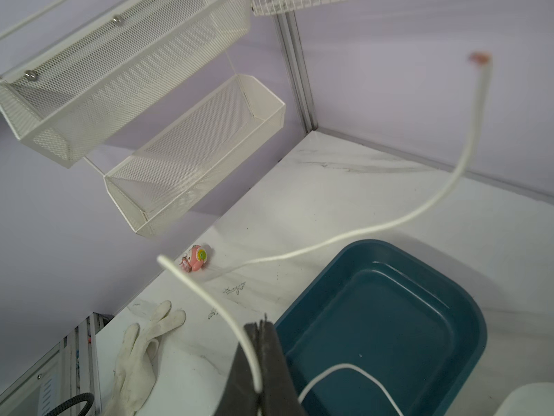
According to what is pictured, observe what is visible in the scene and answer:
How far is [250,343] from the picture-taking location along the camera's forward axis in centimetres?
8.0

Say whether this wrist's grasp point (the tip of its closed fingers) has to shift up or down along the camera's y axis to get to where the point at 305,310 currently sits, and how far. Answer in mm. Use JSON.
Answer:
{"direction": "down", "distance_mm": 85}

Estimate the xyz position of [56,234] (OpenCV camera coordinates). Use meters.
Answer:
(-0.412, 0.046, 0.400)

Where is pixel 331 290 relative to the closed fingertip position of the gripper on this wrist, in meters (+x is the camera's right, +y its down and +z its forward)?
(0.088, 0.066, 0.261)

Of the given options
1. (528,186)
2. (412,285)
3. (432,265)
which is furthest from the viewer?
(528,186)

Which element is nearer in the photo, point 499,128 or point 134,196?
point 499,128

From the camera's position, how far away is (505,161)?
40.2 centimetres

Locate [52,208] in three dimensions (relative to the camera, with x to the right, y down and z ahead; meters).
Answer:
(-0.399, 0.001, 0.380)

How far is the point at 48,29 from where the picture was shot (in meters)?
0.28

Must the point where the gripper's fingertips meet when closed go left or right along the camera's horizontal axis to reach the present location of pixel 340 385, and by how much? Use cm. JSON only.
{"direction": "right", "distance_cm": 8.8}

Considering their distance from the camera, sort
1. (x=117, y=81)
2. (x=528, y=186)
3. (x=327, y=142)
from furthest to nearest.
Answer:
(x=327, y=142), (x=528, y=186), (x=117, y=81)

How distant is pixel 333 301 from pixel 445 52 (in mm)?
380

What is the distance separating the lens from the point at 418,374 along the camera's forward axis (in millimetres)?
292

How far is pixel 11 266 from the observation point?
37.7 cm

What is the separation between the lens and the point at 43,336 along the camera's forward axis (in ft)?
1.53

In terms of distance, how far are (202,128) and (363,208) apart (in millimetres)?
347

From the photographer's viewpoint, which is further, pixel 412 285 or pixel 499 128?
pixel 499 128

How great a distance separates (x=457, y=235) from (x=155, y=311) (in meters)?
0.54

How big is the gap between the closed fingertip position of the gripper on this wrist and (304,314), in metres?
0.26

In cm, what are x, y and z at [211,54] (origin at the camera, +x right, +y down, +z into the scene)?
(-9.6, -20.8, 32.4)

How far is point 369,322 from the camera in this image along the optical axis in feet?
1.11

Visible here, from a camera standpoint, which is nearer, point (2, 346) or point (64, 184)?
point (64, 184)

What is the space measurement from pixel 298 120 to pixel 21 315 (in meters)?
0.75

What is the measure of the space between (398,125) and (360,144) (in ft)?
0.29

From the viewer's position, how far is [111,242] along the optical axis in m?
0.47

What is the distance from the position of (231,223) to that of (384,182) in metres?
0.33

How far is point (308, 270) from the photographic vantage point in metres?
0.41
